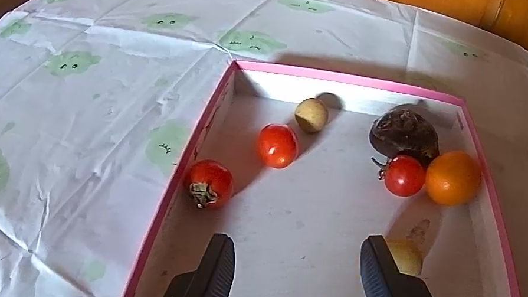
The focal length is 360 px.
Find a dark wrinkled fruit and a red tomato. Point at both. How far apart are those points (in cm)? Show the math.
Dark wrinkled fruit: pixel (402, 131), depth: about 23.5 cm
Red tomato: pixel (276, 144), depth: about 22.1 cm
Difference across the image: about 8.3 cm
Depth difference = 23.5 - 22.1 = 1.4 cm
Distance = sqrt(difference across the image^2 + depth difference^2) = sqrt(8.3^2 + 1.4^2) = 8.4 cm
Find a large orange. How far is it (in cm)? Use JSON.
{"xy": [453, 177], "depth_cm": 20.7}
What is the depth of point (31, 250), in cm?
16.9
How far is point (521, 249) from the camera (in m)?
0.208
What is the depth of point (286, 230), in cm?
20.2
